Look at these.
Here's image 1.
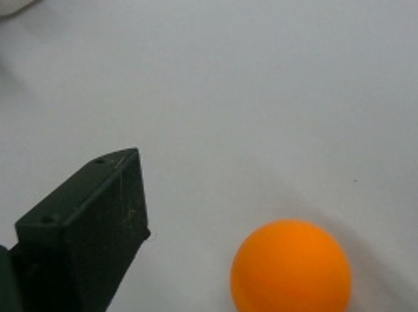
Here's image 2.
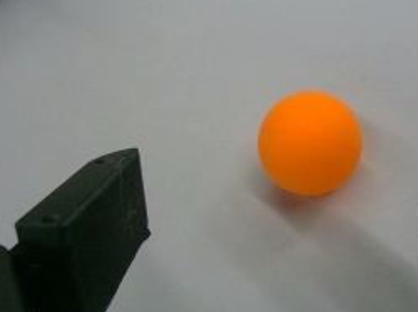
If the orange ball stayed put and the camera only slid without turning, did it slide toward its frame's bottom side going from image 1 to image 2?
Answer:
yes
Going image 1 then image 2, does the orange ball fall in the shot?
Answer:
no
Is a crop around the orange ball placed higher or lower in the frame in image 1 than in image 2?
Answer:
lower
